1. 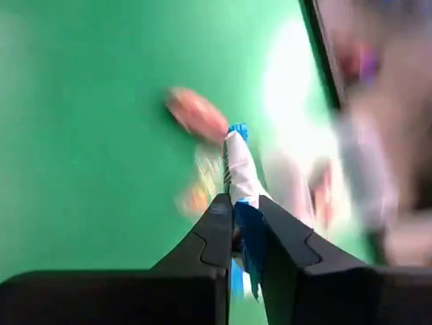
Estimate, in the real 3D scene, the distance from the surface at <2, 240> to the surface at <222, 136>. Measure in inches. 8.3
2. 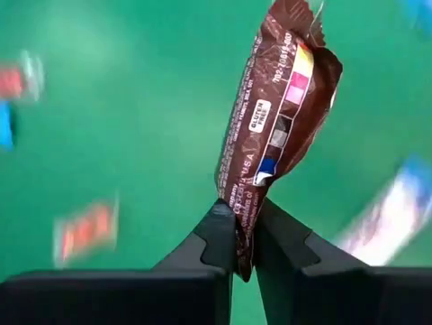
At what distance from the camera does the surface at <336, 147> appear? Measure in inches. 8.0
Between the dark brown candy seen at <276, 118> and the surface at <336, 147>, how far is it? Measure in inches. 5.7
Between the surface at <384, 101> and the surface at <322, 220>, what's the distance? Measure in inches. 3.6
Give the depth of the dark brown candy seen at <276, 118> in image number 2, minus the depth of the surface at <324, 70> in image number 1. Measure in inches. -16.7
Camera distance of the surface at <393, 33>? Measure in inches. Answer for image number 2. 7.6
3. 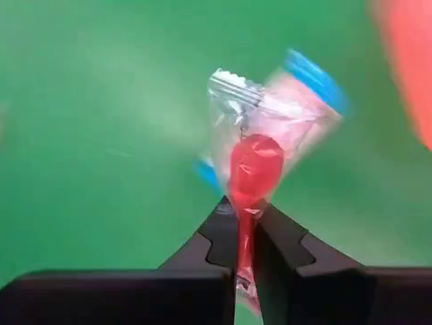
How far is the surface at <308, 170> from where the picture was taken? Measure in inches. 7.0
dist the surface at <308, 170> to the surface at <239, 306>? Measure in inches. 3.9
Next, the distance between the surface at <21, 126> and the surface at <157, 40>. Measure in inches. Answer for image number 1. 6.7
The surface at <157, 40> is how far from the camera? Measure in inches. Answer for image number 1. 13.1
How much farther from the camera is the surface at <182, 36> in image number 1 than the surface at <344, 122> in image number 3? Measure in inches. 7.1
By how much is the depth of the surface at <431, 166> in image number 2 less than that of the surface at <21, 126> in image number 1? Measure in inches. 1.9
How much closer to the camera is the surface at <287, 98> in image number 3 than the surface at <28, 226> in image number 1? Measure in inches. 1.9
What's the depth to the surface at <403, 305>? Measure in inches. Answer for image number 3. 1.4
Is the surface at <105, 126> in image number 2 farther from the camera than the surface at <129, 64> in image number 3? Yes.
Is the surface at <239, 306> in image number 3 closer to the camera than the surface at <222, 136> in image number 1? Yes.
